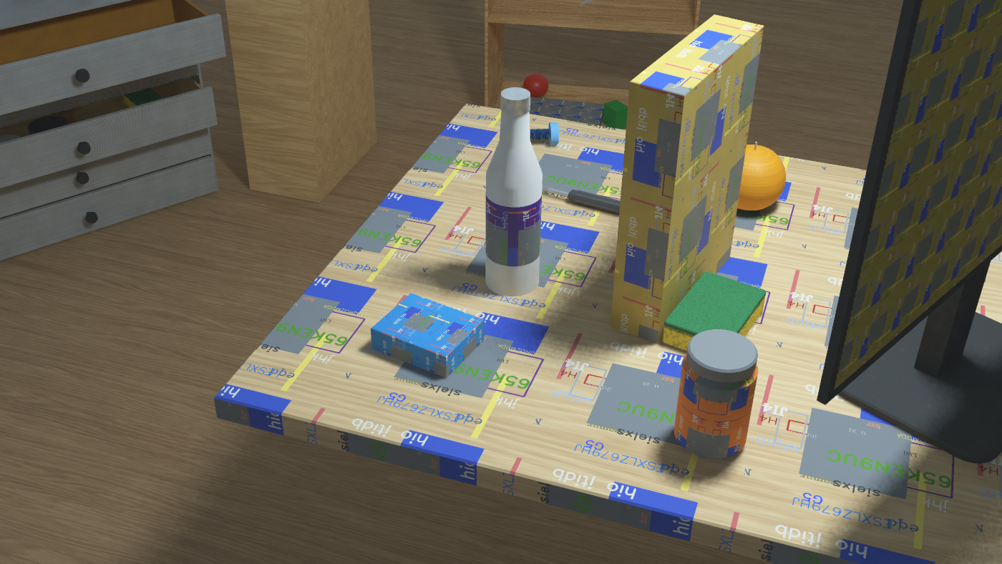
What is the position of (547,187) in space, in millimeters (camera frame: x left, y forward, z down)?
(-58, 1450, -119)

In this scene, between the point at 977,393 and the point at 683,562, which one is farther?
the point at 683,562

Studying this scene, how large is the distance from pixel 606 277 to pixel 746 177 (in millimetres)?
224

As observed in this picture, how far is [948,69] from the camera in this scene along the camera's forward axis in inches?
31.69

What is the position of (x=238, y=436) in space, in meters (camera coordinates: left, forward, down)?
(0.483, 2.123, 0.284)

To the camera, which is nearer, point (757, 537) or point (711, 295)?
point (757, 537)

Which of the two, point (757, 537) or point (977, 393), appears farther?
point (977, 393)

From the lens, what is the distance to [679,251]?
1173 mm

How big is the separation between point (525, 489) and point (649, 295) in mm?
252

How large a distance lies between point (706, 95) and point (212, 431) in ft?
4.417

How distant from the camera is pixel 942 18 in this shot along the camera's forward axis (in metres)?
0.760

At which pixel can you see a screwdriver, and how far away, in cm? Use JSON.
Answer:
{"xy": [588, 200], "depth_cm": 142.2}

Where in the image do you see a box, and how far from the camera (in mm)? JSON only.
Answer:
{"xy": [682, 170], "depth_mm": 1103}

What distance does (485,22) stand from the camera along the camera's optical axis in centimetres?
294.7

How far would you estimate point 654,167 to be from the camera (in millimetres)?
1099

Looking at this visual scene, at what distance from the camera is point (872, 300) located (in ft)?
2.908

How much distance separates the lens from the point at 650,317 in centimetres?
119.3

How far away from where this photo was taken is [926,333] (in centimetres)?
113.5

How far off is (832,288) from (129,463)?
1330 mm
